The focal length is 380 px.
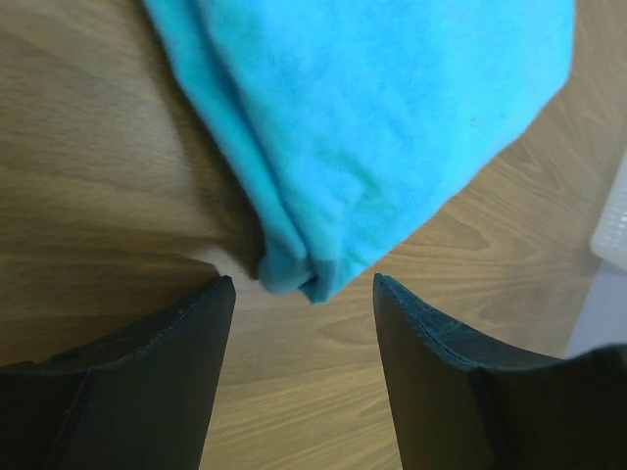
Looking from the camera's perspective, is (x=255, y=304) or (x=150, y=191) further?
(x=255, y=304)

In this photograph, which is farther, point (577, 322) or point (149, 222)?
point (577, 322)

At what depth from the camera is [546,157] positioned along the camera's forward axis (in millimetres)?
353

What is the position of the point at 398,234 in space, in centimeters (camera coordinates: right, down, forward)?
(3.6, -0.3, 16.8)

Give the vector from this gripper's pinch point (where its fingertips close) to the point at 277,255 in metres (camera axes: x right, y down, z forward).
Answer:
(-0.008, -0.011, -0.007)

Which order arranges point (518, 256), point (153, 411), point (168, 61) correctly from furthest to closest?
point (518, 256) → point (168, 61) → point (153, 411)

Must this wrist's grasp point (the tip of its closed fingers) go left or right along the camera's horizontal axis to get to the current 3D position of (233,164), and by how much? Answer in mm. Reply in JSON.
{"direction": "left", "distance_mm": 21}

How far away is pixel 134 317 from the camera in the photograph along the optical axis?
13.1 centimetres

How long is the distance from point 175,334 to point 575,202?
0.517 meters

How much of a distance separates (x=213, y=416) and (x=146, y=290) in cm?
7.3

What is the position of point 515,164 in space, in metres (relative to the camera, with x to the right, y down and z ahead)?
(0.163, -0.062, 0.311)

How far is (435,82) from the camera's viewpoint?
0.485ft

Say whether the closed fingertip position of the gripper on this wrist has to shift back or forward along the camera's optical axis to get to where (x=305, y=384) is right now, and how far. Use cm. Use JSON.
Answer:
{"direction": "forward", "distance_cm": 5.8}

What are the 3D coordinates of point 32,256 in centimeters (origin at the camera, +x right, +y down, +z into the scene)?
(-7.9, 0.4, 10.6)

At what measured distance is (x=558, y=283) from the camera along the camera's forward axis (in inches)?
20.89

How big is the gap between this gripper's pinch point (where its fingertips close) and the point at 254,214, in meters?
0.032

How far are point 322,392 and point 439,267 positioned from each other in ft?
0.394

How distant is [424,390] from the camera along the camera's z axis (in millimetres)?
85

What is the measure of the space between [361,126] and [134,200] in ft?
0.257

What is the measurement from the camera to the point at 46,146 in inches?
3.95

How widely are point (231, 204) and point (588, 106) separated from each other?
16.51 inches

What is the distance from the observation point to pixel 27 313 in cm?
10.9

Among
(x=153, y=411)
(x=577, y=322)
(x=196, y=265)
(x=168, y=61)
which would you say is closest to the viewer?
(x=153, y=411)

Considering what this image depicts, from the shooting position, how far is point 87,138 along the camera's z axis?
0.348 feet

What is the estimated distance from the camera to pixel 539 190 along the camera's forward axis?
36.7 cm

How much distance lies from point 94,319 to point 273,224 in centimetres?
6.5

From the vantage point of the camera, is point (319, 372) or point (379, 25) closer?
point (379, 25)
